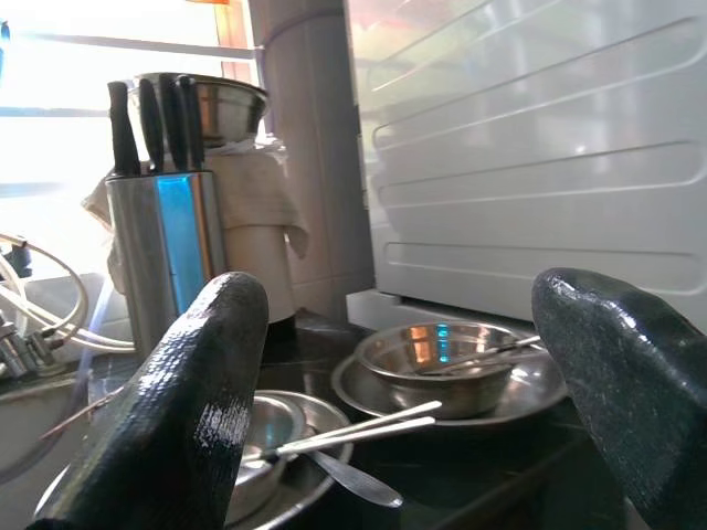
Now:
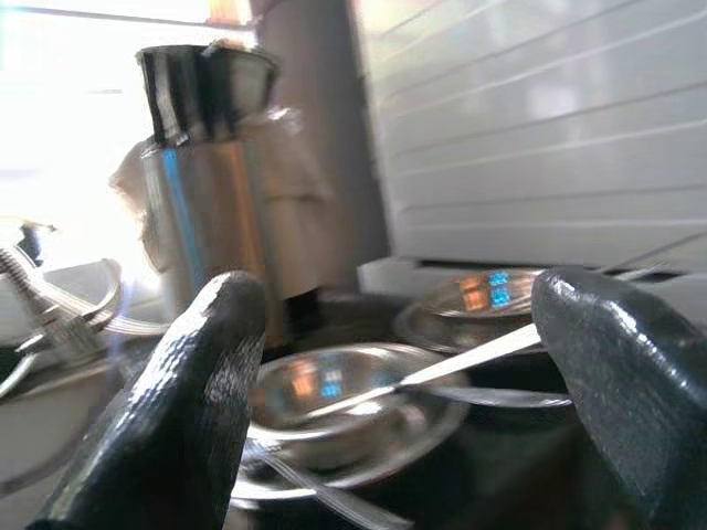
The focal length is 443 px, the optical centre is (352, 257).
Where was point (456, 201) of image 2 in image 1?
[435, 241]
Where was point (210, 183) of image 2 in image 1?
[171, 212]
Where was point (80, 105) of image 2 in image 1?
[79, 123]
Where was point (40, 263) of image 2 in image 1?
[29, 272]
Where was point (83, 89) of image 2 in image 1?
[84, 108]
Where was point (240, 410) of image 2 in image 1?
on the gripper
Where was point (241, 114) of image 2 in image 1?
[224, 141]
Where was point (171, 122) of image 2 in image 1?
[144, 148]
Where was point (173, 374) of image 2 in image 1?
on the gripper
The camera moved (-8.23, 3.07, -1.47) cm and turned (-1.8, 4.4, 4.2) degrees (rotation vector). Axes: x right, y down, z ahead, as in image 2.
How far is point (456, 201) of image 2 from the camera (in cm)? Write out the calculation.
Same point in image 1: (435, 241)
Lens distortion: small
Without the rotation = (435, 241) rotated by (1.8, -4.4, -4.2) degrees = (398, 223)
Shift in x = 398 - 456 = -58 px
Pixels from centre = 398 - 352 = 46 px
Depth = (focal length · move right - pixels from centre · move ahead) / shift = (443 · (-8.23) - 46 · (-1.47)) / (-58) = (-3645.89 - (-67.62)) / (-58) = -3578.27 / (-58) = 61.7 cm
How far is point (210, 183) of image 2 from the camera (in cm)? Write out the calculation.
Same point in image 1: (171, 212)
Lens distortion: small
Without the rotation = (171, 212) rotated by (1.8, -4.4, -4.2) degrees = (126, 211)
Shift in x = 126 - 210 = -84 px
Pixels from centre = 126 - 352 = -226 px
Depth = (focal length · move right - pixels from centre · move ahead) / shift = (443 · (-8.23) - (-226) · (-1.47)) / (-84) = (-3645.89 - 332.22) / (-84) = -3978.11 / (-84) = 47.4 cm
